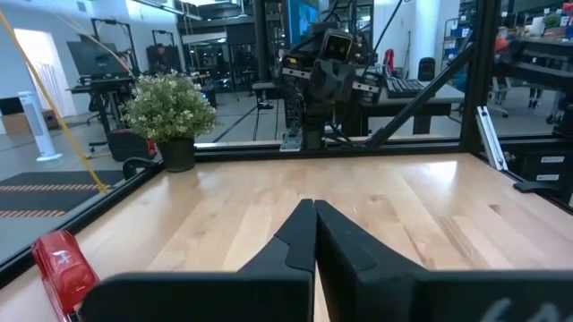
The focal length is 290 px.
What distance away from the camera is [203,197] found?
0.543m

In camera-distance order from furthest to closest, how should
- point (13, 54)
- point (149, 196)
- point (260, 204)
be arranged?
point (13, 54) → point (149, 196) → point (260, 204)

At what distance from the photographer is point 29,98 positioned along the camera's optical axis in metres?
3.654

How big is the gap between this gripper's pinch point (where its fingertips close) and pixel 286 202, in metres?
0.392

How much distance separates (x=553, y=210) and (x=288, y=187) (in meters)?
0.410

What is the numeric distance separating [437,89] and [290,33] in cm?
63.2

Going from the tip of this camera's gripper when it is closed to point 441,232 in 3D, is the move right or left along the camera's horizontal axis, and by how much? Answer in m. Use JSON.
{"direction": "right", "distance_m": 0.194}

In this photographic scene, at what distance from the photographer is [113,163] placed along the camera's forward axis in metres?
3.488

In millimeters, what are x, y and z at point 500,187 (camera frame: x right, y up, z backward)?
(363, -41, -493)

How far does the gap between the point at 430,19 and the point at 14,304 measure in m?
4.659

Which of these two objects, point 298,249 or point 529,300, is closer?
point 529,300

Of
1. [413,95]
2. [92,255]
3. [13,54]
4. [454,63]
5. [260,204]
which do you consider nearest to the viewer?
[92,255]

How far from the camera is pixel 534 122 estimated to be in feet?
13.263

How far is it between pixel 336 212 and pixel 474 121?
688 millimetres

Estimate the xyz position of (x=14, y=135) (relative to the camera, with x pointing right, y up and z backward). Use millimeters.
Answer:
(-4611, 474, -4829)

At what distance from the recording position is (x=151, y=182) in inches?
25.12

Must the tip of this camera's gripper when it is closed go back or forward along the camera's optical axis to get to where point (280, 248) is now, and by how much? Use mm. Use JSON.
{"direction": "back", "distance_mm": 41}

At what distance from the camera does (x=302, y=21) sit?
3.656 feet

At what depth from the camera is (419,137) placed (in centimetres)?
76.5

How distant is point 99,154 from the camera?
388.0 centimetres

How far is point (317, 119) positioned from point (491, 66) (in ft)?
1.260

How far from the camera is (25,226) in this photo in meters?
2.256

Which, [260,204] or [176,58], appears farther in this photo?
[176,58]

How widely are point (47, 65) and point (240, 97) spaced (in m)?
2.759

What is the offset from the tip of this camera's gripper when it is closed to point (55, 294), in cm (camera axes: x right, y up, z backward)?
(-23.0, -10.5, -16.1)

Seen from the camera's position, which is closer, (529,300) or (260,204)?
(529,300)

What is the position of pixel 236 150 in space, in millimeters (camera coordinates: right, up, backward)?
(-138, 34, -773)
